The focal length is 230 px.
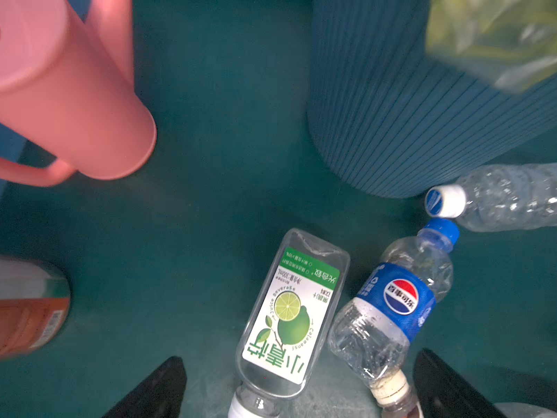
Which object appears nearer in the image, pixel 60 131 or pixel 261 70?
pixel 60 131

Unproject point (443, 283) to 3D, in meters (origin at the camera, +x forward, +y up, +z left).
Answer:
(0.189, -0.060, -0.143)

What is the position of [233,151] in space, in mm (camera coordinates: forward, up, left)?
(279, 60, 51)

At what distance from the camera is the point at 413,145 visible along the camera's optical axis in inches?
6.62

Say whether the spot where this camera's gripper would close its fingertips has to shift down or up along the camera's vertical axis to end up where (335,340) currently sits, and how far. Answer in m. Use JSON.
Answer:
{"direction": "down", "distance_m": 0.045}

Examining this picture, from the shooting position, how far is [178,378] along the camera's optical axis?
0.287 ft

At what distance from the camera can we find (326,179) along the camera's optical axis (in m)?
0.27

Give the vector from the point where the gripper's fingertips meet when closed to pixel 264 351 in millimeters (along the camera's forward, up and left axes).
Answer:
(94, -51, 16)

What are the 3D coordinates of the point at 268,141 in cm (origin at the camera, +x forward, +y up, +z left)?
(28.3, 7.3, 1.1)

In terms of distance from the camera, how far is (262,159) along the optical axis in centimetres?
27.7

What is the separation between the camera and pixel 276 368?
0.591ft

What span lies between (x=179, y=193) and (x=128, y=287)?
10.0cm

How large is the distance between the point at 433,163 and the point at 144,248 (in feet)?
0.91

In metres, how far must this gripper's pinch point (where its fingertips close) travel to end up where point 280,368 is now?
0.11

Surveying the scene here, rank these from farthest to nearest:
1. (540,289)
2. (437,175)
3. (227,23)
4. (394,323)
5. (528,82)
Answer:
(227,23), (540,289), (437,175), (394,323), (528,82)

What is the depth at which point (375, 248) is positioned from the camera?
0.25 metres

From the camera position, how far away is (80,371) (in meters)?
0.22

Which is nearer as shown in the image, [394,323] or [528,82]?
[528,82]

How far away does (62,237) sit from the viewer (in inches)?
9.86

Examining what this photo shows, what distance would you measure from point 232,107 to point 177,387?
0.27m

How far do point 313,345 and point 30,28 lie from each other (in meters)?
0.28

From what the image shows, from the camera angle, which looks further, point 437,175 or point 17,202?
point 17,202

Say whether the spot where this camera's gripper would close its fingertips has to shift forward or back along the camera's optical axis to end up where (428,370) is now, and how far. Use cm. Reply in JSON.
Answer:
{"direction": "back", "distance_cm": 1.8}

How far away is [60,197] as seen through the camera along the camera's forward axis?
26.1 cm

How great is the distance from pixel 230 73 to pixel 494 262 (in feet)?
1.24

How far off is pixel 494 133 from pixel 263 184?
0.653ft

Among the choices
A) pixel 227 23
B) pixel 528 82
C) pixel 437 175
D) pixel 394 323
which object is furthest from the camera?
pixel 227 23
